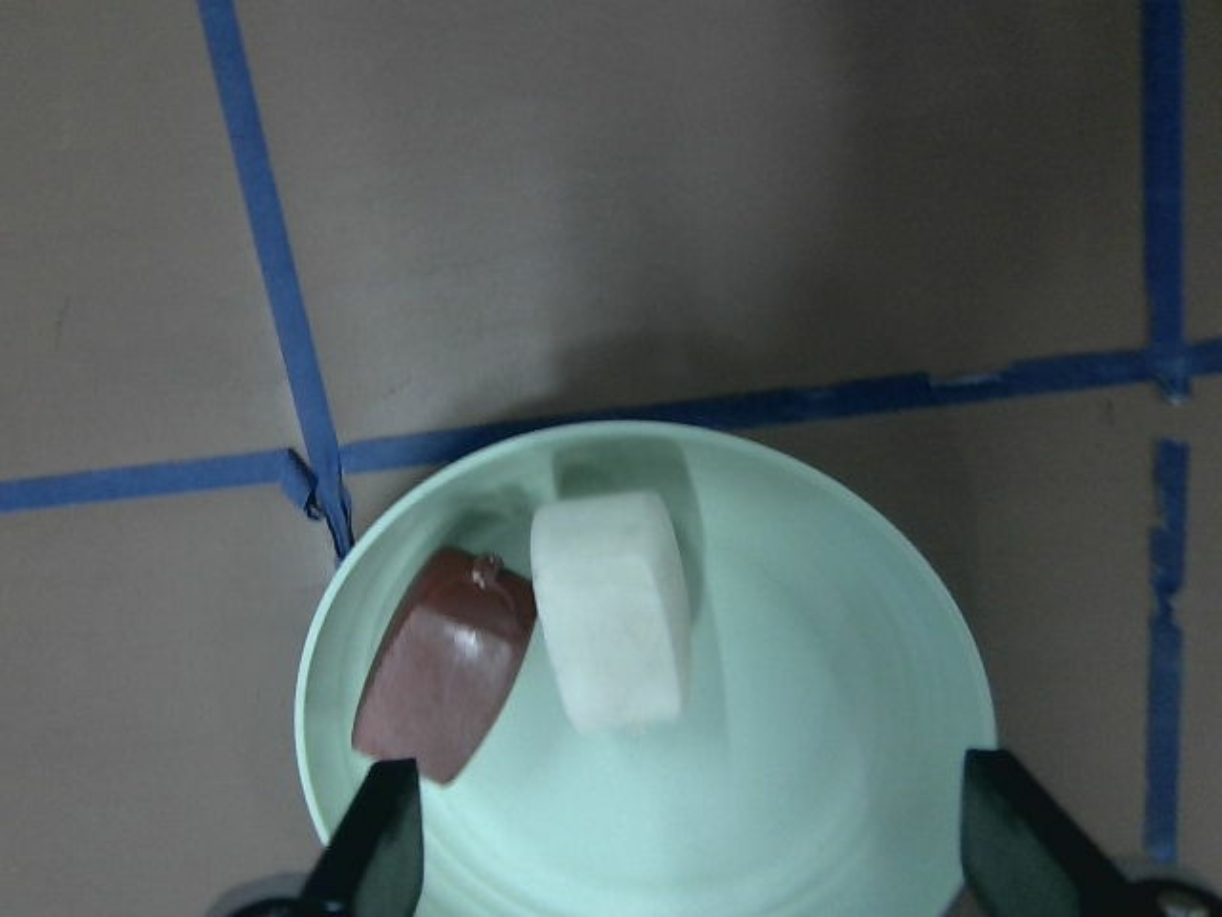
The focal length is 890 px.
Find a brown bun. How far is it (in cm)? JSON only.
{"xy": [445, 663], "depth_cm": 24.3}
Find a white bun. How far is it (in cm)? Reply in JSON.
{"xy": [611, 612], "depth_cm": 22.7}
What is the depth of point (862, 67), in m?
0.230
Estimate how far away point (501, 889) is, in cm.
28.7
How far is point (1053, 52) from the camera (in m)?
0.225
